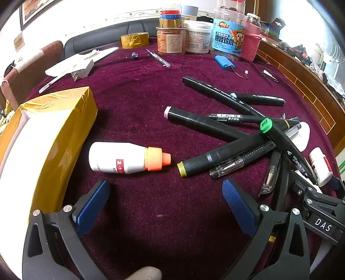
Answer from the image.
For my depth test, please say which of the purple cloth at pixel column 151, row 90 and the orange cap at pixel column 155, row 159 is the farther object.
Probably the purple cloth.
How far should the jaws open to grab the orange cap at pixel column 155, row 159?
It measures about 2.2 cm.
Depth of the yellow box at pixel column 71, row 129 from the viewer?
The yellow box at pixel column 71, row 129 sits about 10.9 cm away.
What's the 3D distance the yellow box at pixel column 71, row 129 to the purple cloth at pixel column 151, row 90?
Approximately 13.1 cm.
